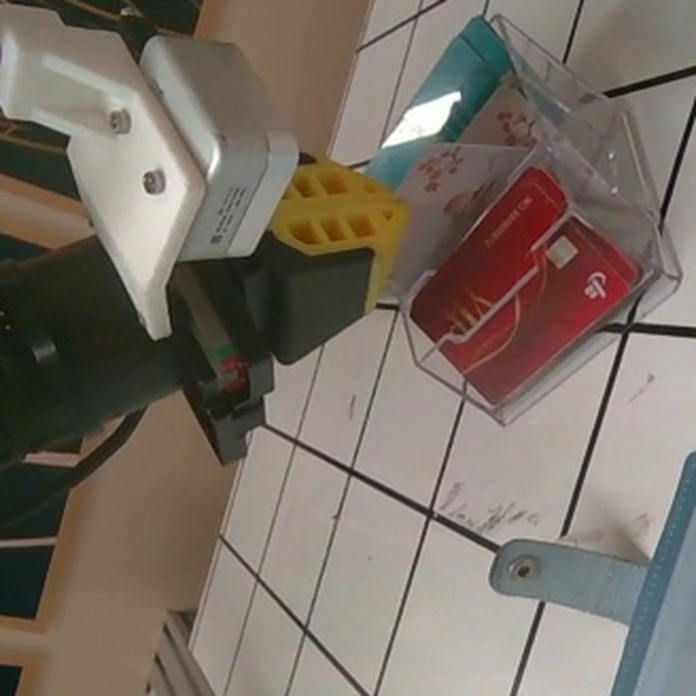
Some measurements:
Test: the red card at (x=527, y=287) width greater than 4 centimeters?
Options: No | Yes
Yes
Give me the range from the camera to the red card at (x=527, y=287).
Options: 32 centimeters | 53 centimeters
32 centimeters
